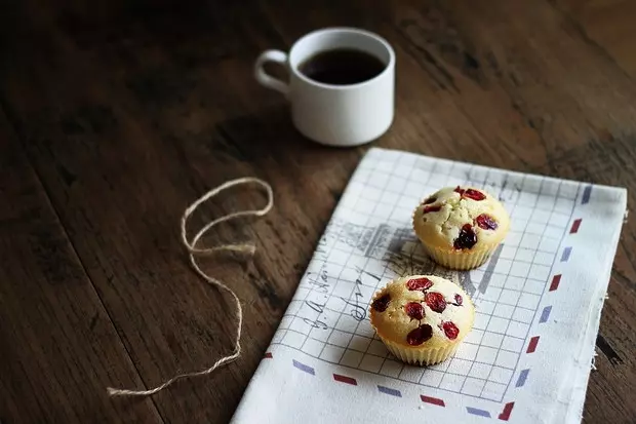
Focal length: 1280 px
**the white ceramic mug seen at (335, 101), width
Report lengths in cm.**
Looks like 9.2 centimetres.

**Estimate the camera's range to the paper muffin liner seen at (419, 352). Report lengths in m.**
Around 0.812 metres.

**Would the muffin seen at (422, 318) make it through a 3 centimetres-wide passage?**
No.

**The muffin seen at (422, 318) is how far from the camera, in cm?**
I'd say 81.6 centimetres.

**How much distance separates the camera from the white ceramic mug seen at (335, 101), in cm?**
That's 95.9 centimetres.

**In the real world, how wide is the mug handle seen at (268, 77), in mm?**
Approximately 26 millimetres.

